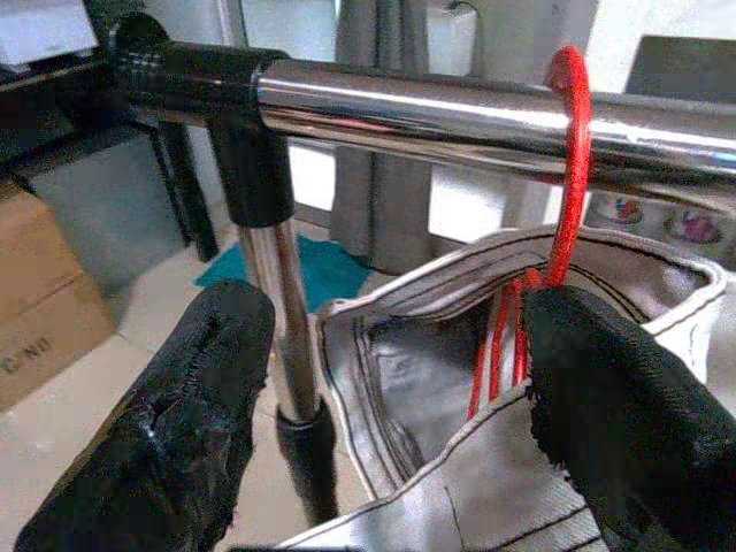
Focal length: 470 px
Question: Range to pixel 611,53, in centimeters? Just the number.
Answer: 62.0

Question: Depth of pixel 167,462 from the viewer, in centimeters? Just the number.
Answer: 6.0

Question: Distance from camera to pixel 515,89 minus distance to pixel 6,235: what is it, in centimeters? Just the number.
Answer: -83.1

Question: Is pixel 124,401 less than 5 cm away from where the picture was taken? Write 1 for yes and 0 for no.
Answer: 0

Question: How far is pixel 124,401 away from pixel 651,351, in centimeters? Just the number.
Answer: 7.6

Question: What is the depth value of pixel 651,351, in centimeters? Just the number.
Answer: 6.9

